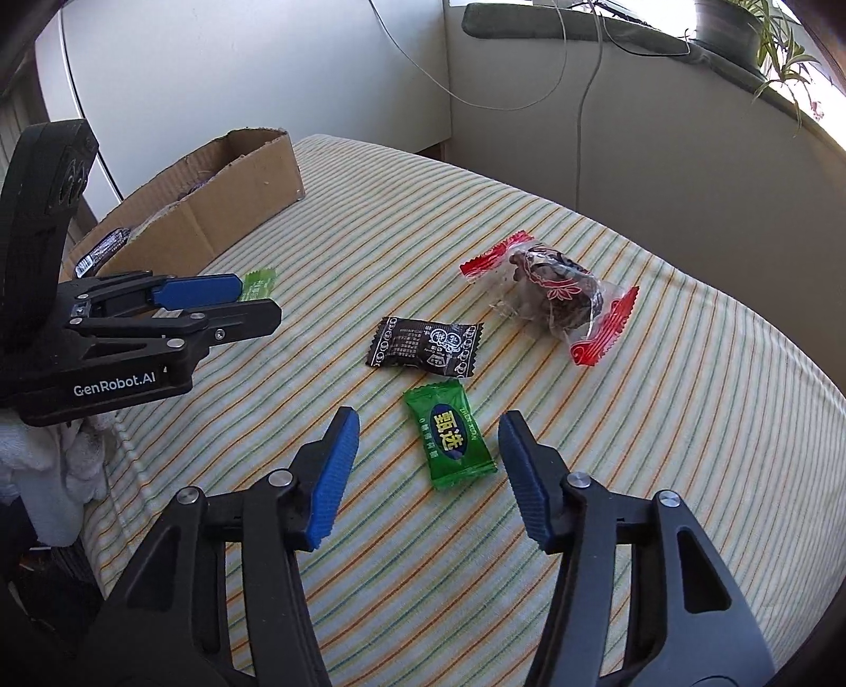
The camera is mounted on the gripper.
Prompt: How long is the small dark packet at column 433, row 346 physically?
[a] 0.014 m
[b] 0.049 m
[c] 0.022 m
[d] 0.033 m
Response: b

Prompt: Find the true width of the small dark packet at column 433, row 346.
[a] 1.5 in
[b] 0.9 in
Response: b

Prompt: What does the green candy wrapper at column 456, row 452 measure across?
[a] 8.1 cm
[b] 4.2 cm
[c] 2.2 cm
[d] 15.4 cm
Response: c

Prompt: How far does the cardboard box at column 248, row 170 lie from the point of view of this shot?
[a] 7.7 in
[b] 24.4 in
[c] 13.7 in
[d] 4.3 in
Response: a

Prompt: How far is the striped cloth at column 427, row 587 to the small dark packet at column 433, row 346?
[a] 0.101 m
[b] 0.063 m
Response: a

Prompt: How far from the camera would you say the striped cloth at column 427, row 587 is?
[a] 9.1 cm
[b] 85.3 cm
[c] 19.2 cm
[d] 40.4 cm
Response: a

